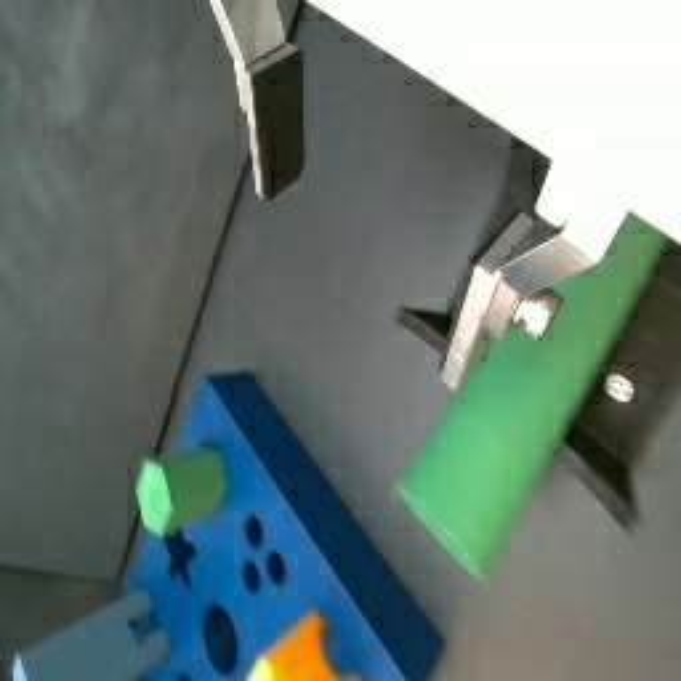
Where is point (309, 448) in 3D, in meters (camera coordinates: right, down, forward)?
(-0.019, 0.064, 0.341)

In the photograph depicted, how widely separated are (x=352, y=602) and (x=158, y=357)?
0.266m

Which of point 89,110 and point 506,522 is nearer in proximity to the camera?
point 506,522

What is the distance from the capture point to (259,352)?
0.371 metres

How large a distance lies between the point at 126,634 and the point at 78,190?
28.8 centimetres

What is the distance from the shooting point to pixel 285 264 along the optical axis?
0.353 meters

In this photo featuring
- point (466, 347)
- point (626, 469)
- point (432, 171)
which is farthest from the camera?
point (432, 171)

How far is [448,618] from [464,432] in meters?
0.156

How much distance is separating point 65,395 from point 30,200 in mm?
143

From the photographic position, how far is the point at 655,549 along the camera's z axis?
216 millimetres

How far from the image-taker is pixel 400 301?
0.969ft

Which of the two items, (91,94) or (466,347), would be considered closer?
(466,347)

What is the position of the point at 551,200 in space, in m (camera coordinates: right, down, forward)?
(0.049, -0.024, 0.092)

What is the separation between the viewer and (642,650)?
0.219 metres

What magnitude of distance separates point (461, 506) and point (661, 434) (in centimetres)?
13.3

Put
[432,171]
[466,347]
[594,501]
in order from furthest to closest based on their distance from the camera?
[432,171]
[594,501]
[466,347]

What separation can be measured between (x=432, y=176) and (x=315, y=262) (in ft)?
0.341

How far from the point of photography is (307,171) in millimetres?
339

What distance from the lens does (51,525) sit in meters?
0.457

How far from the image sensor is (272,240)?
0.360 m

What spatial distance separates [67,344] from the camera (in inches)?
15.53

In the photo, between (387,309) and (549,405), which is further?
(387,309)

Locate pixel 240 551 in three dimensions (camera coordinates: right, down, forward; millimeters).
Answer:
(-70, 119, 316)
